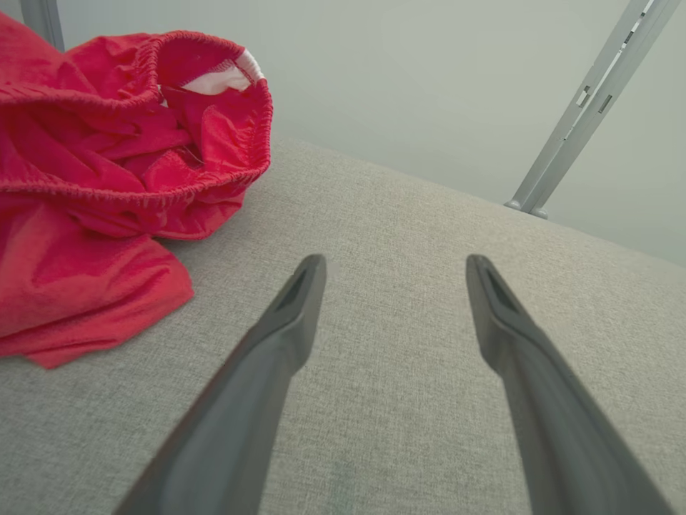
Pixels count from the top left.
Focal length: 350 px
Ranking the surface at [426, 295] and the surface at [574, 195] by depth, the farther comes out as the surface at [574, 195].
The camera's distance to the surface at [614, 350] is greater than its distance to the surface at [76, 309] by 0.083m.
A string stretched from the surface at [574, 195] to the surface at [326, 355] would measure 0.742m.
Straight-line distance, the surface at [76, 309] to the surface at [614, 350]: 0.356m.
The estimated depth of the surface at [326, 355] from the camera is 0.211m.
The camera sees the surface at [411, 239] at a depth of 0.309m.
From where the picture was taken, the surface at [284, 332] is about 0.079m away.
